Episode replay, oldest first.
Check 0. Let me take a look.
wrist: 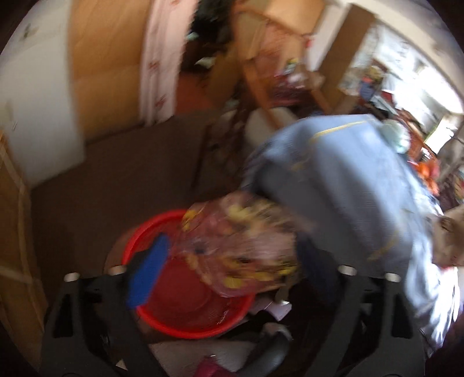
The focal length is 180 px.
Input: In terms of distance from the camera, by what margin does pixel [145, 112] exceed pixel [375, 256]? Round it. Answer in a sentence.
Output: The distance from the camera to pixel [145, 112] exceeds that to pixel [375, 256] by 116 cm.
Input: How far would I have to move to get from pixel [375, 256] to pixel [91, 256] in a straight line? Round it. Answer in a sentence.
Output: The 3D distance between pixel [375, 256] and pixel [91, 256] comes to 99 cm.
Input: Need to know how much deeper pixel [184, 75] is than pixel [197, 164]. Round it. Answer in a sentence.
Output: The difference in camera distance, pixel [184, 75] minus pixel [197, 164], is 153 cm.
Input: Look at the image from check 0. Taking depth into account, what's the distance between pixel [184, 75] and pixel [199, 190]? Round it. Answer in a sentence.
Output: Going straight from pixel [184, 75] to pixel [199, 190] covers 235 cm.
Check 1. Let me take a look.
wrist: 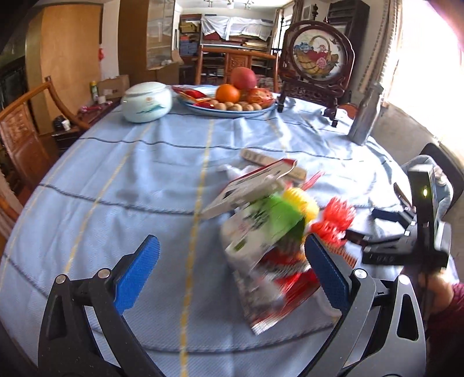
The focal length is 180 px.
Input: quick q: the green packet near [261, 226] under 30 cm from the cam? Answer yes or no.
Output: yes
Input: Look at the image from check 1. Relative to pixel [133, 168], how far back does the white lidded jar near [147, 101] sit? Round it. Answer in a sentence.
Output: Behind pixel [133, 168], at a greater camera distance, sits the white lidded jar near [147, 101], by 9 cm.
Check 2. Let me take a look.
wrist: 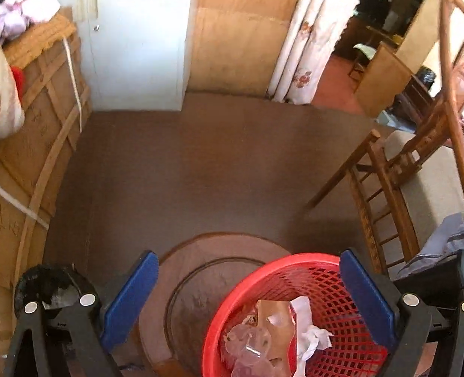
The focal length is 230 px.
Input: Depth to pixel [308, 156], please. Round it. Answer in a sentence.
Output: From the look of it, pixel [308, 156] is 111 cm from the camera.
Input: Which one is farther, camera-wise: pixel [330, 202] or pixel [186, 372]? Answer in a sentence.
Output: Ranking pixel [330, 202] and pixel [186, 372] by depth, the farther comes out as pixel [330, 202].
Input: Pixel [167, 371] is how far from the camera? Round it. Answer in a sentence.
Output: The depth of pixel [167, 371] is 27 cm.
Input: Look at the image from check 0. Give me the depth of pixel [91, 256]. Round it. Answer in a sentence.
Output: In camera coordinates, pixel [91, 256] has a depth of 60 cm.
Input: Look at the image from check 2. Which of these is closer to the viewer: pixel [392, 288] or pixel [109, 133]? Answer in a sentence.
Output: Of the two, pixel [392, 288] and pixel [109, 133], the one nearest the camera is pixel [392, 288].
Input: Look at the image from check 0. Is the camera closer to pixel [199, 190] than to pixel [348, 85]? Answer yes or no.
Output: yes
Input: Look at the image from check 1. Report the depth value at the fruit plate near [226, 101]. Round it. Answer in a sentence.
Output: Along the camera's viewing axis, the fruit plate near [226, 101] is 46 cm out.
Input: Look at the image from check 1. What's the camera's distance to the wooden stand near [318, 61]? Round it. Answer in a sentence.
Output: Along the camera's viewing axis, the wooden stand near [318, 61] is 44 cm out.
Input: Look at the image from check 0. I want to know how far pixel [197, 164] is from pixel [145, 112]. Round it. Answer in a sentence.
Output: The distance from pixel [197, 164] to pixel [145, 112] is 88 cm.
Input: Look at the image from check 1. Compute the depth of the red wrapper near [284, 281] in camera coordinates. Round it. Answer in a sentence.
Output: The distance between the lens and the red wrapper near [284, 281] is 11 cm.
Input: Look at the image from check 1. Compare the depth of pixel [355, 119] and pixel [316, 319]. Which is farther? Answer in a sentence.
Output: Between pixel [355, 119] and pixel [316, 319], the more distant from the lens is pixel [355, 119].
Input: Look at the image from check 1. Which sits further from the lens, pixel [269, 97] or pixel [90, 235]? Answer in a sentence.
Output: Between pixel [269, 97] and pixel [90, 235], the one that lies farther from the camera is pixel [269, 97].
